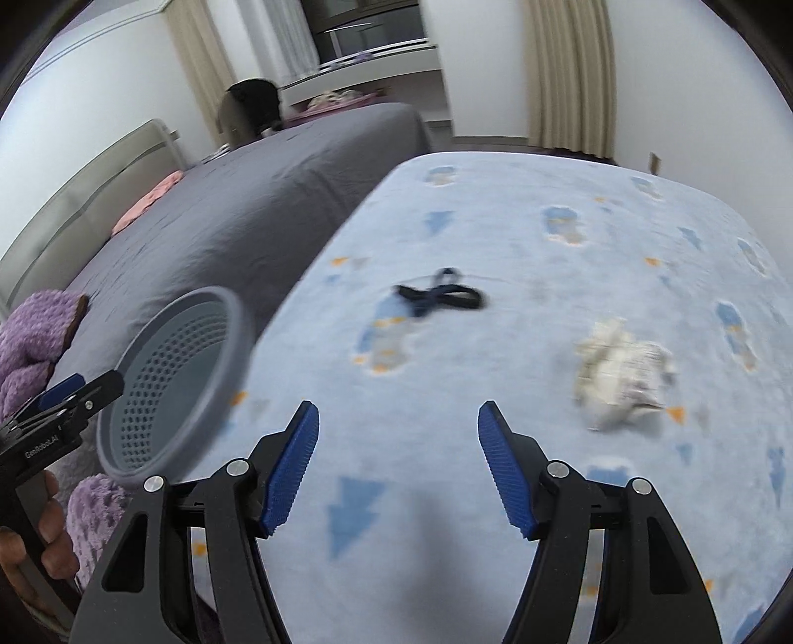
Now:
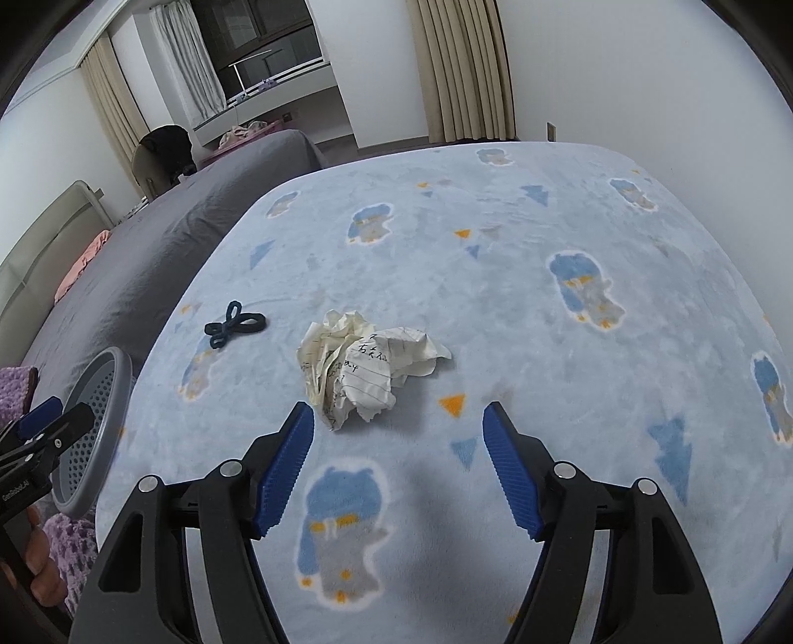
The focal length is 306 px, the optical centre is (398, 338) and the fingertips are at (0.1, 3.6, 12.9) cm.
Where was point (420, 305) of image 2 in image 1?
[639, 321]
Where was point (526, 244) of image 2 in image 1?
[698, 286]
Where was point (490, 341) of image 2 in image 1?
[692, 366]
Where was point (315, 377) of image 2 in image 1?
[601, 375]
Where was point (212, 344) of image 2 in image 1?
[413, 311]
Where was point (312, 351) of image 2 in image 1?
[599, 350]
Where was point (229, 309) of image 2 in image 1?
[439, 275]
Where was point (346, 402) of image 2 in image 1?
[632, 404]
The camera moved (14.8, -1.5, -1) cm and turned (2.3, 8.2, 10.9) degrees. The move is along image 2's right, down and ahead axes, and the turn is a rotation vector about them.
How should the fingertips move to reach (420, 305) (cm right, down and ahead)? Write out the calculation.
Match in image 1: (639, 321)
Lens distortion: too large to triangulate
Depth: about 23.0 cm
Right of the camera = (x - centre x) * depth / focal length = (420 - 398) * 23.0 / 306 = 1.7 cm
Down from the camera = (y - centre y) * depth / focal length = (305 - 338) * 23.0 / 306 = -2.5 cm
Offset = (right, down, depth) - fingertips = (1.7, -2.5, 23.0) - (0.1, 3.6, 12.9) = (1.6, -6.1, 10.1) cm
Between the fingers? no
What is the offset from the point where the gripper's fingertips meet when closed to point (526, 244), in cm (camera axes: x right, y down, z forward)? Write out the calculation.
Match in image 1: (698, 286)
Lens distortion: too large to triangulate
Depth: about 24.8 cm
Right of the camera: about 11.5 cm
Down from the camera: about -8.4 cm
Offset = (right, down, depth) - fingertips = (11.5, -8.4, 24.8) - (0.1, 3.6, 12.9) = (11.4, -12.0, 11.9) cm
Between the fingers? no
